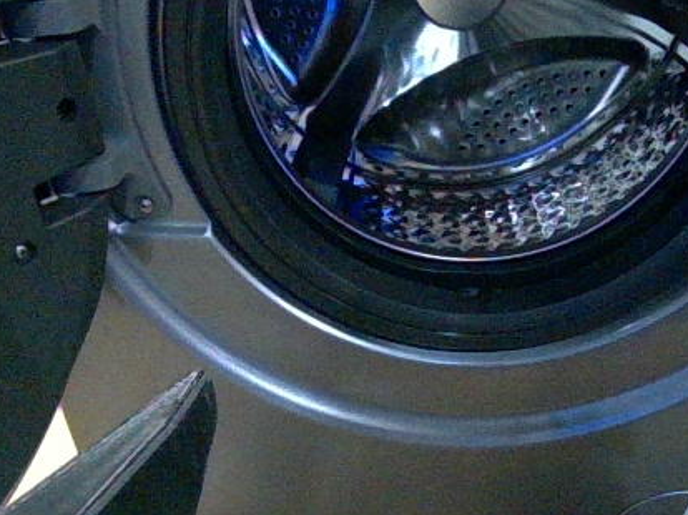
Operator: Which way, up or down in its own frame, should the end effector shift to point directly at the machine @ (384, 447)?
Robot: Down
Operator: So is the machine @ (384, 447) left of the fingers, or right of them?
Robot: Left
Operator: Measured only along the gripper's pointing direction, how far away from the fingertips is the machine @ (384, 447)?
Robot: Approximately 30.8 centimetres
